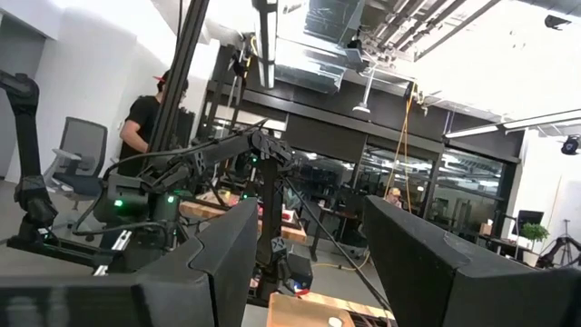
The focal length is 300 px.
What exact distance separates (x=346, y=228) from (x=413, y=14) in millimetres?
2973

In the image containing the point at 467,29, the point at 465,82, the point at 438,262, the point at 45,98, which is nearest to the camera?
the point at 438,262

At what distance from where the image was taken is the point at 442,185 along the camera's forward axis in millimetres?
4649

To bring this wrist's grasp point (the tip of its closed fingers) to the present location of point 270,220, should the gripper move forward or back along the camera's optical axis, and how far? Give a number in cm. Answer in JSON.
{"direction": "forward", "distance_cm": 60.4}

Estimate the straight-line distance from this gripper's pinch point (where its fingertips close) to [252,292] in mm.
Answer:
730

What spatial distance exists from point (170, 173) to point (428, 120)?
16.146 feet

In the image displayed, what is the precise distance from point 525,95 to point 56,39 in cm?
571.9

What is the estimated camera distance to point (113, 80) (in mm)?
3459

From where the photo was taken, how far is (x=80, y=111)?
3375 millimetres

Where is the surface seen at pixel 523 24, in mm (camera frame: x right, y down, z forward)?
(2172, -1254, 2714)

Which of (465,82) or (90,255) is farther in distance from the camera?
(465,82)

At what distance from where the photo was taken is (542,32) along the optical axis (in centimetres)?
272.4

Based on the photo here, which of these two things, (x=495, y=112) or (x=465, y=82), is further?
(x=495, y=112)

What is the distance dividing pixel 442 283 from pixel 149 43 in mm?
4318

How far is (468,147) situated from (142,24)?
196.55 inches

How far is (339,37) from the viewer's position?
128.12 inches

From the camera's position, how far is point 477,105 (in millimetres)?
4243

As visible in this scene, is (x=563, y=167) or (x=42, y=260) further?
(x=563, y=167)

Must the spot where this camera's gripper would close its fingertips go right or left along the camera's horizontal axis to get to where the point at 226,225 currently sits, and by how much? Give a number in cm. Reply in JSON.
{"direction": "left", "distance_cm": 2.7}

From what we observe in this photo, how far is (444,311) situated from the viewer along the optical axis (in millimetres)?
63

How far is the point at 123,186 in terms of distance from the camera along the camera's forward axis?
464 millimetres

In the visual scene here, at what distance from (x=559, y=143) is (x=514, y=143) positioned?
0.537m

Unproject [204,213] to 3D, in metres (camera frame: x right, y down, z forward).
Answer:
(-0.492, 0.311, 1.723)

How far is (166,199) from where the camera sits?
1.660 ft

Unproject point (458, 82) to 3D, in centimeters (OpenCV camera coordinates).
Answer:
(221.3, -101.9, 382.8)

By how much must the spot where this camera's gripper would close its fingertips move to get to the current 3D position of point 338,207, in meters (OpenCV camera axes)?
(0.702, 0.665, 4.203)

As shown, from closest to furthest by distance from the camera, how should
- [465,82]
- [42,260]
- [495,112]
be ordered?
[42,260] < [465,82] < [495,112]
